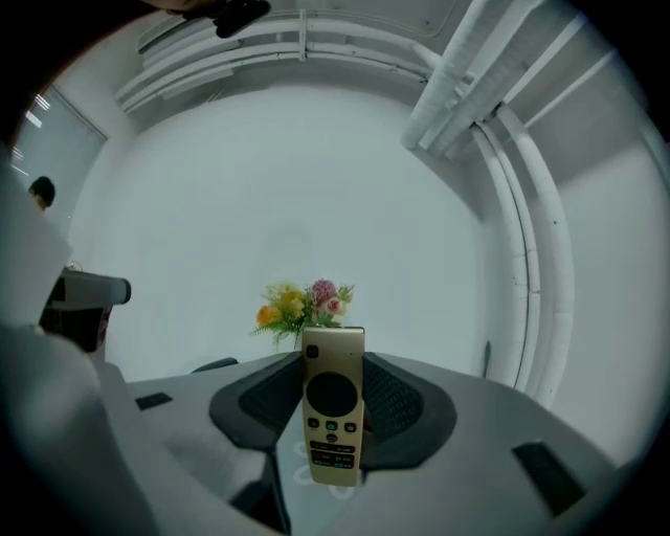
The actual distance between pixel (304, 226) and pixel (376, 130) is close to 81.1 centimeters.
The z-distance from the camera to pixel (304, 226) is 66.1 centimeters.
The vector from pixel (283, 333) to pixel (387, 211) has a length of 67.5 centimeters.
From the viewpoint of this photo, pixel (376, 130) is 78.5 centimeters away.
Looking at pixel (387, 211) and pixel (283, 333), the one further back is pixel (387, 211).
The straight-line distance between pixel (235, 292) and pixel (211, 218) is 38.3 centimeters.
